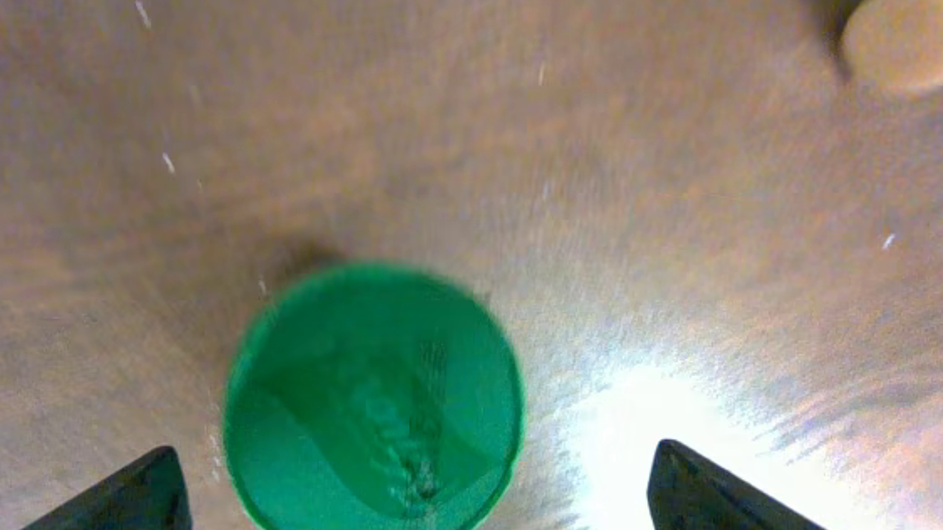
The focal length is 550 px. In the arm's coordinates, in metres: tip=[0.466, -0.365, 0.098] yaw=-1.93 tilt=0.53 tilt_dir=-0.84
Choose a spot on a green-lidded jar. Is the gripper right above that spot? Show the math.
Green-lidded jar: at (373, 425)
Going straight down, the gripper lands at: (385, 433)
Gap right in the image ≈ -0.002 m
Gap up in the image ≈ 0.002 m
Image right, in the arm's axes = (cos(yaw), sin(yaw)) = (cos(-1.93), sin(-1.93)) = (-0.352, -0.936)
Image up, in the arm's axes = (-sin(yaw), cos(yaw)) = (0.936, -0.352)
Move = gap right × image right + gap up × image up = -0.002 × (-0.352, -0.936) + 0.002 × (0.936, -0.352) = (0.003, 0.001) m
Goal = tip + move = (0.466, -0.365) + (0.003, 0.001) = (0.469, -0.364) m
Distance to move = √(0.003² + 0.001²) = 0.003 m
Lined up (within 0.02 m)? 0.003 < 0.02, so yes
